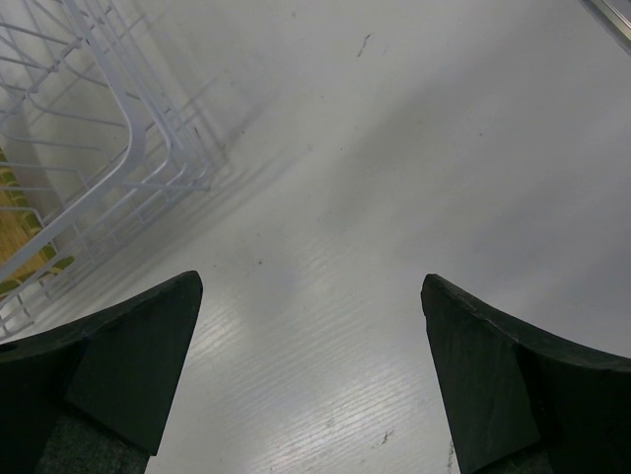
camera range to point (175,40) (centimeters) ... 33
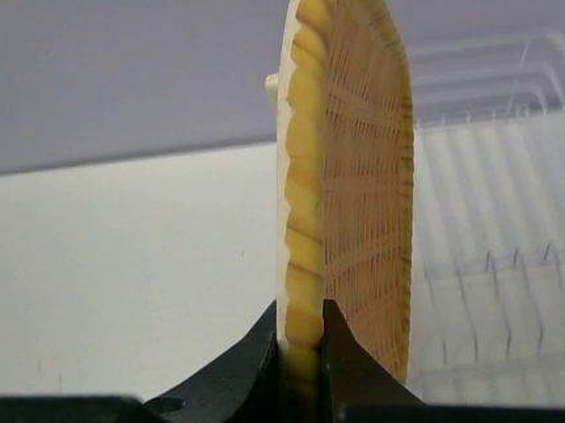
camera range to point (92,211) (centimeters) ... 63
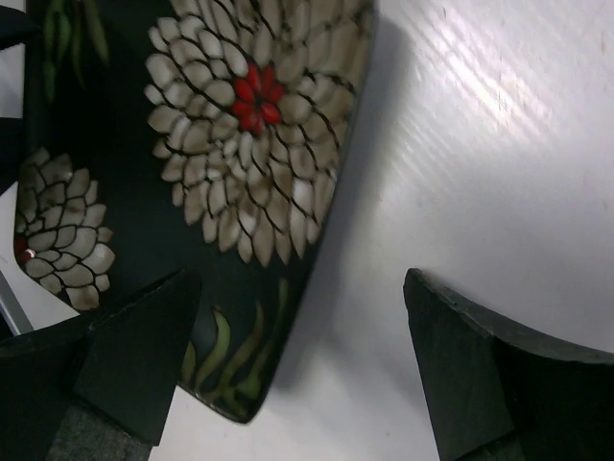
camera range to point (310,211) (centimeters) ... 15
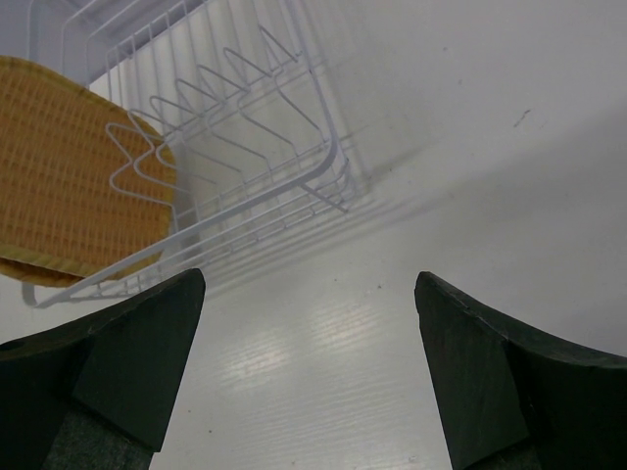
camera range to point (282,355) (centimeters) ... 34
